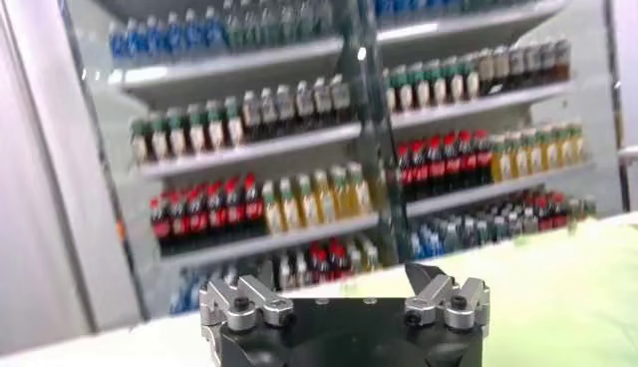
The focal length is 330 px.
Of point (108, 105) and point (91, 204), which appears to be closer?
point (108, 105)

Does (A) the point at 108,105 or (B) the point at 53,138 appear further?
(B) the point at 53,138

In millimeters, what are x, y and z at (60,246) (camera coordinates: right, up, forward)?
(-1064, -238, 1338)

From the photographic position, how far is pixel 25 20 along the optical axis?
4.081ft

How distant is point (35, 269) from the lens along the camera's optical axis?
4.333ft

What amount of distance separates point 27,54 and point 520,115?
198.7cm

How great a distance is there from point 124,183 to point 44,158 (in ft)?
1.296

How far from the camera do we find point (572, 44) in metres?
1.377

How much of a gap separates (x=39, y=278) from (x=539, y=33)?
2298 mm

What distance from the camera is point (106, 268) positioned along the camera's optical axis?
138.0 centimetres

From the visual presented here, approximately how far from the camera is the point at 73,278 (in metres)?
1.332

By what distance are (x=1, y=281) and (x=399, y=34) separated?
1.757m

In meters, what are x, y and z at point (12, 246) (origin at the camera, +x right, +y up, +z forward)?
(-1.220, -0.230, 1.296)

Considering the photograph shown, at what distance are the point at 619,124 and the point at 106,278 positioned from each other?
2.203m

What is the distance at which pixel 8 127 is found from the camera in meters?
1.247

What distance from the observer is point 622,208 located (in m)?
1.358

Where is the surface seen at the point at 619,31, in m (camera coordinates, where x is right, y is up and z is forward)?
(1.167, 0.610, 1.271)

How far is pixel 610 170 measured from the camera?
1.407 m

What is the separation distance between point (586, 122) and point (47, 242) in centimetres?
232.7

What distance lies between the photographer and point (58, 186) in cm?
131.7
